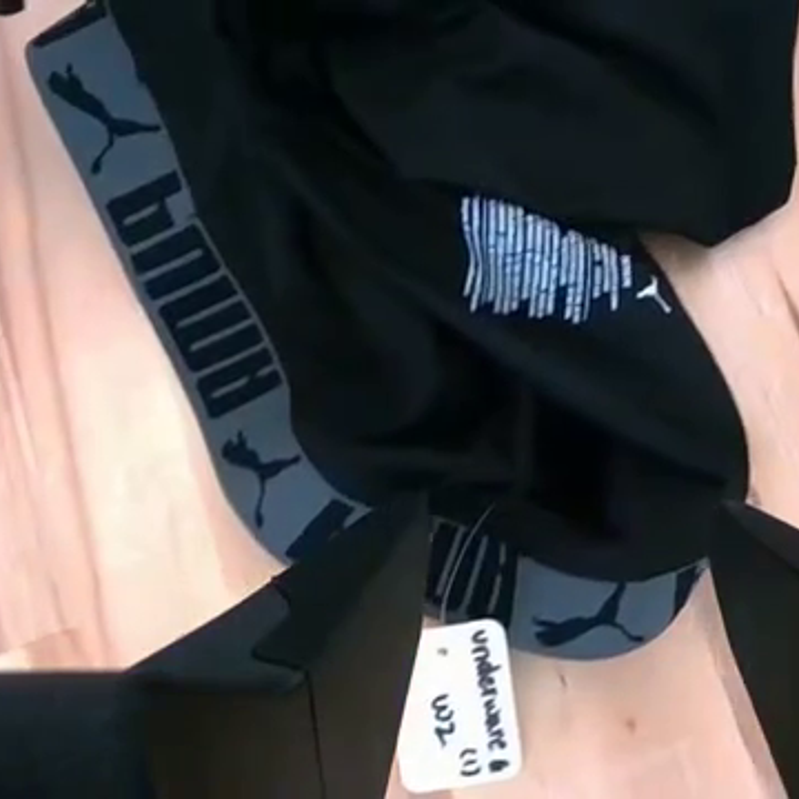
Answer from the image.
To get the tool pointing straight at the white tag at <462, 715>, which way do I go and by how much? Report lengths in millimeters. Count right and up as positive. -23, -104
If the gripper moves 40 millimetres in the direction it points, is it still short of the white tag at <462, 715>, or not? Answer yes or no. Yes
